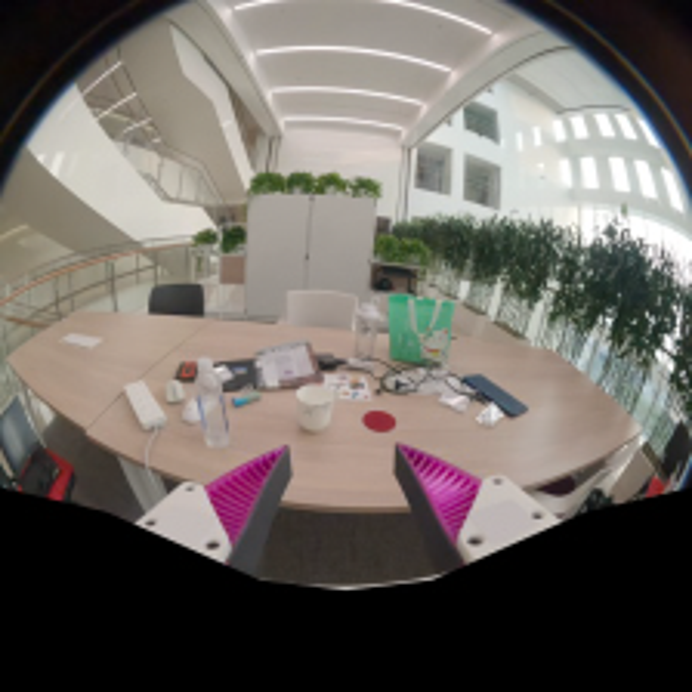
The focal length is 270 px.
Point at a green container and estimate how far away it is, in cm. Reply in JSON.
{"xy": [418, 329], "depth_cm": 103.3}
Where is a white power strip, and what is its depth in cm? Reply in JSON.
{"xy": [143, 403], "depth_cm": 56.9}
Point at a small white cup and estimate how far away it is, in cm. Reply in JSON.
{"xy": [316, 403], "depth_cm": 65.8}
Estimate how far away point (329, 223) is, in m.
3.04
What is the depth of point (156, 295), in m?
1.60
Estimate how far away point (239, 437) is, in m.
0.58
